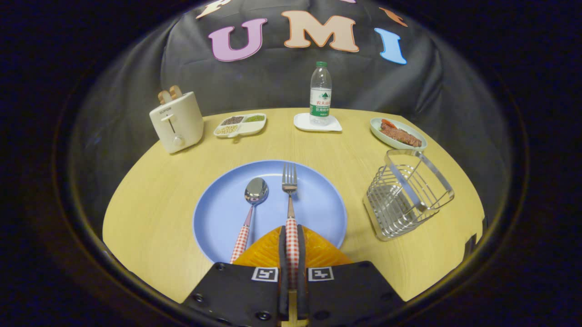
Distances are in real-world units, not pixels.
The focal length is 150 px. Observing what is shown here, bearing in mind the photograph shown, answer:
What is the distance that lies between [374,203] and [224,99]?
2.523 ft

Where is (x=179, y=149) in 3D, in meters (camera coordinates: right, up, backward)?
(-0.335, 0.067, -0.341)

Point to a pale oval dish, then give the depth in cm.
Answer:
[398, 134], 33.7 cm

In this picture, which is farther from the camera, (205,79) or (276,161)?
(205,79)

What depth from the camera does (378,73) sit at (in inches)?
18.74

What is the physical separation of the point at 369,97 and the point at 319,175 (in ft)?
2.084

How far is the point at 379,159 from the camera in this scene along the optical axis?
0.316m

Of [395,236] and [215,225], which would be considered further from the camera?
[215,225]

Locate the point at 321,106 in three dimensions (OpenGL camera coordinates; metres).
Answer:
(0.079, 0.208, -0.388)

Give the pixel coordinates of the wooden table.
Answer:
(150,213)

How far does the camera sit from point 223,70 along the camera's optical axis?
0.481 m

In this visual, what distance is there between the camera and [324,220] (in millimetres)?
195

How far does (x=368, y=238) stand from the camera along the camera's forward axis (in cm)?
17.9

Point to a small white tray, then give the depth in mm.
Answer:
(302, 123), 443 mm

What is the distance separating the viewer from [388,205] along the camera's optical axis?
0.168 meters

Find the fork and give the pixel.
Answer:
[289, 200]

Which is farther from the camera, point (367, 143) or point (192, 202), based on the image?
point (367, 143)

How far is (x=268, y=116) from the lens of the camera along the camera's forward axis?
0.503 metres

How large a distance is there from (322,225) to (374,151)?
263 mm

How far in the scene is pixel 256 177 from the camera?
0.828 ft

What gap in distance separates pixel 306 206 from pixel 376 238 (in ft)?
0.414

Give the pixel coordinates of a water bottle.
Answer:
(321,93)

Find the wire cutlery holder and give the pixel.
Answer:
(404, 200)
